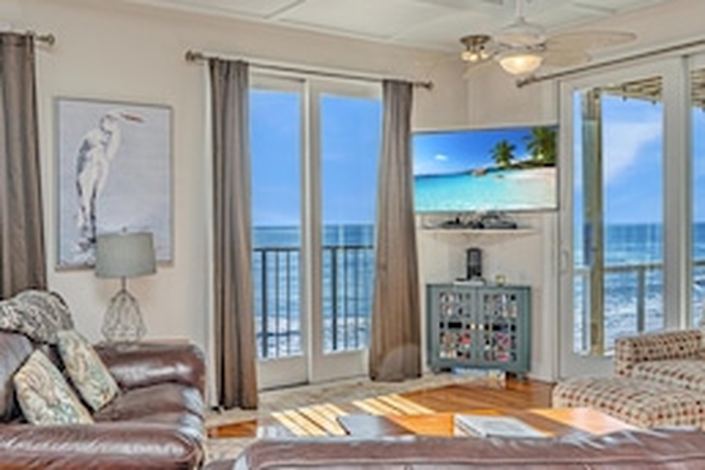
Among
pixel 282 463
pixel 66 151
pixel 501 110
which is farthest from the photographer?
pixel 501 110

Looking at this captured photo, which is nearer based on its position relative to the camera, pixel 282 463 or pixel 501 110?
pixel 282 463

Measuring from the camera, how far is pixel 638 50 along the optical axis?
17.3 feet

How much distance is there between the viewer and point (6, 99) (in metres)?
3.78

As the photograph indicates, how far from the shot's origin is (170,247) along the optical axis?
459cm

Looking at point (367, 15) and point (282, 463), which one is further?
point (367, 15)

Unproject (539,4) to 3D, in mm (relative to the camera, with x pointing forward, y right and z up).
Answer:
(4824, 1119, 1458)

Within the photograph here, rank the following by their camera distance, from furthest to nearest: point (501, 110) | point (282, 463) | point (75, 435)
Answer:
point (501, 110) > point (75, 435) > point (282, 463)

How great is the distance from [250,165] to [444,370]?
2337 millimetres

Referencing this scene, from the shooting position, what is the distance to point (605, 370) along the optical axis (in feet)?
18.6

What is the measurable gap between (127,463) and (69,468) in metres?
0.18

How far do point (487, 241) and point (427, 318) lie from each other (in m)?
0.83

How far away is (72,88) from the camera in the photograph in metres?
4.18

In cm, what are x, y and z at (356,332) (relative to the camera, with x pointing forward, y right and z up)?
(579, -2, -77)

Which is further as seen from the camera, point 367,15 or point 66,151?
point 367,15

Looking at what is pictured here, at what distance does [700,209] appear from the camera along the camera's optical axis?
5179 millimetres

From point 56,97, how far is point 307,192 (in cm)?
200

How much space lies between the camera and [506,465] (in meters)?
1.20

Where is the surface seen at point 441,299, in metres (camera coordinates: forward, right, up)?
(5.94, 0.64, -0.51)

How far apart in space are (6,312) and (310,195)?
9.33 feet

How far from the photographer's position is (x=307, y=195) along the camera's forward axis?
17.7 ft

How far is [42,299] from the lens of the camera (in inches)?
131

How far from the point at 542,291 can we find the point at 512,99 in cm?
153
